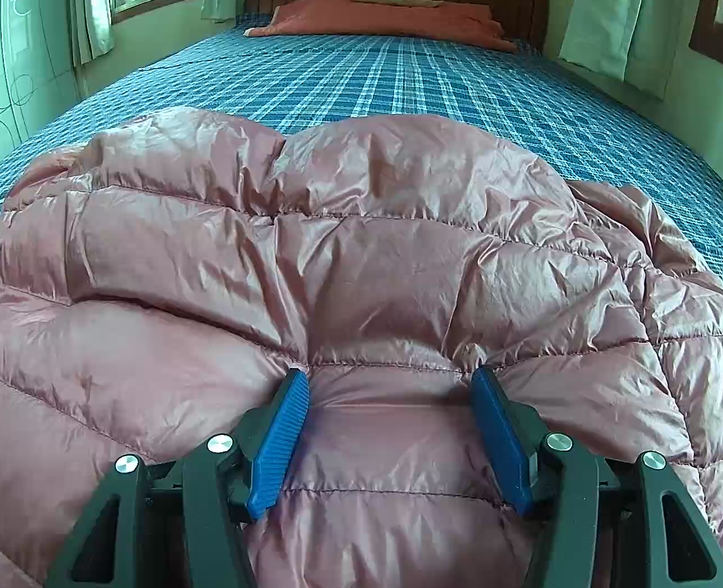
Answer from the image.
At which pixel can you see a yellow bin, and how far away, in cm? not in this picture
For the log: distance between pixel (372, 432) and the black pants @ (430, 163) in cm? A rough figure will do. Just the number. not in the image
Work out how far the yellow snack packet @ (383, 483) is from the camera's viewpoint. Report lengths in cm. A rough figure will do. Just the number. yellow snack packet not visible
